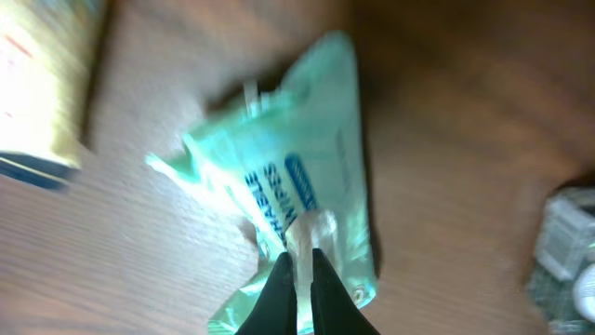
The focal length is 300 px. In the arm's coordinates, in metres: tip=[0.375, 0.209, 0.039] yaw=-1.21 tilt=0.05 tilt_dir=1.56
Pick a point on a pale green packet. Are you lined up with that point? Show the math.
Pale green packet: pixel (273, 156)
Going straight down, the gripper lands at: (300, 199)
Offset right in the picture ≈ -0.009 m
Offset up in the picture ≈ 0.031 m
Picture right, in the arm's axes = (cos(yaw), sin(yaw)) = (cos(-1.21), sin(-1.21)) = (0.353, -0.936)
Picture up, in the arm's axes = (-sin(yaw), cos(yaw)) = (0.936, 0.353)
Move = offset right * picture right + offset up * picture up = -0.009 * (0.353, -0.936) + 0.031 * (0.936, 0.353) = (0.026, 0.019) m
New position = tip + move = (0.375, 0.209) + (0.026, 0.019) = (0.401, 0.228) m
Distance to move = sqrt(0.026^2 + 0.019^2) = 0.032 m
Lined up (within 0.02 m)? 0.032 >= 0.02, so no
